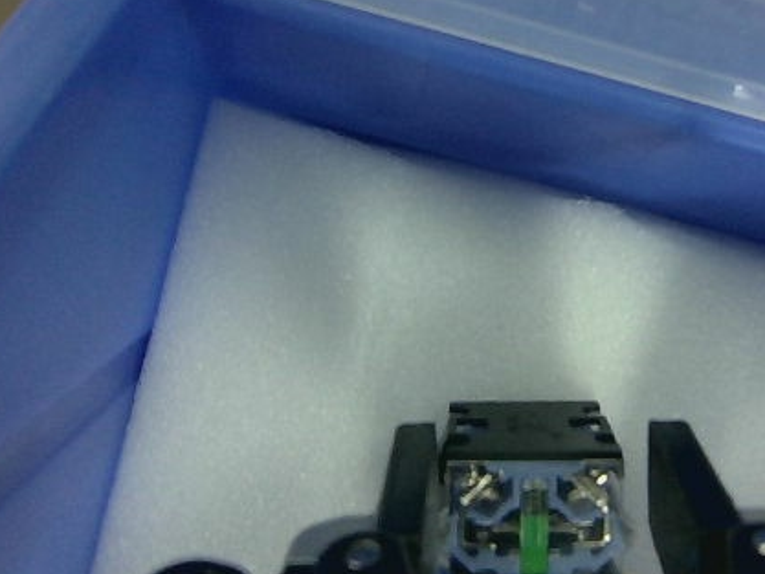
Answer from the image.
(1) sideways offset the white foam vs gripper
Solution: 3.8 centimetres left, approximately.
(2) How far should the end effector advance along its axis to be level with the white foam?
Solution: About 2.3 centimetres.
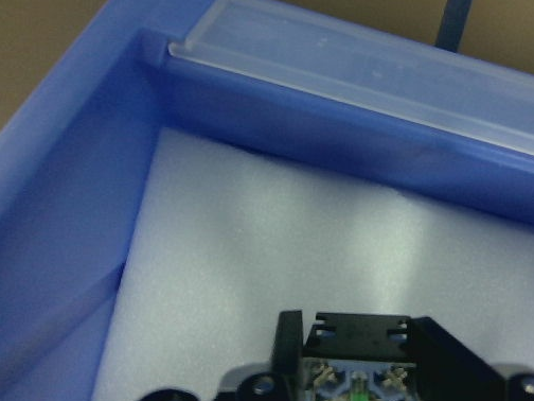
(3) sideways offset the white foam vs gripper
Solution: 4.0 centimetres left, approximately.
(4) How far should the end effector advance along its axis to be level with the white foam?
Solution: About 2.2 centimetres.
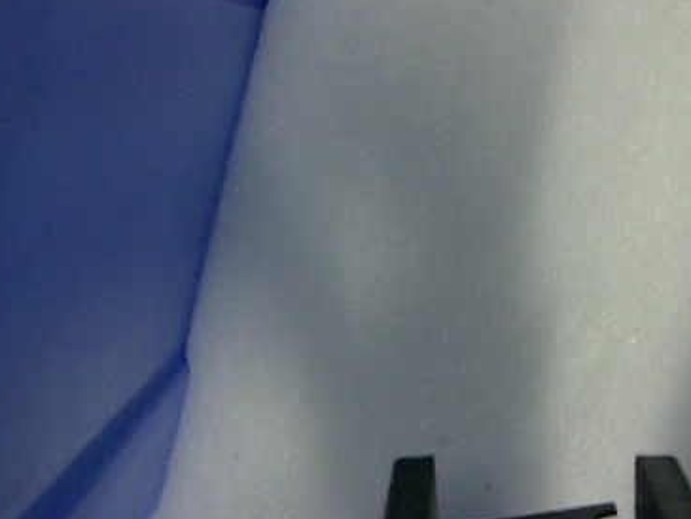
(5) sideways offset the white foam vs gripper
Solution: 2.4 centimetres right, approximately.
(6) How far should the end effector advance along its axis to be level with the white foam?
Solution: About 2.1 centimetres.
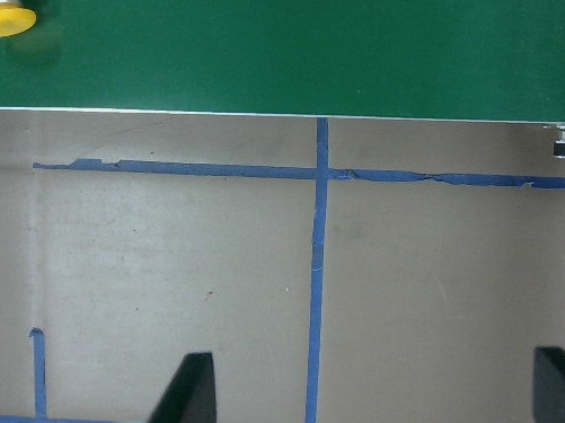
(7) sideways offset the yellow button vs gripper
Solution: 23.3 centimetres left, approximately.
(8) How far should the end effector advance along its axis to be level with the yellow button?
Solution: About 20.0 centimetres.
